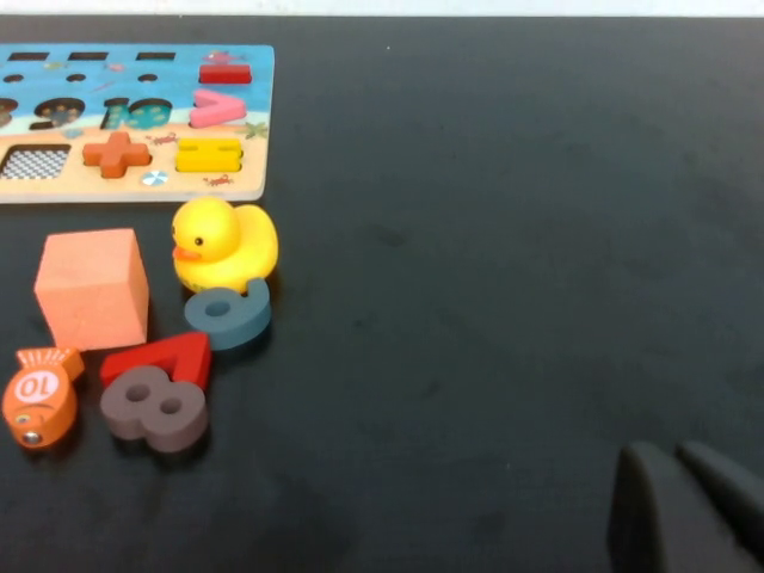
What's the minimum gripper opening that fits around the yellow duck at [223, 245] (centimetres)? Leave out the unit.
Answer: 4.7
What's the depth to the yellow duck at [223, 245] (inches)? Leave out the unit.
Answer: 12.3
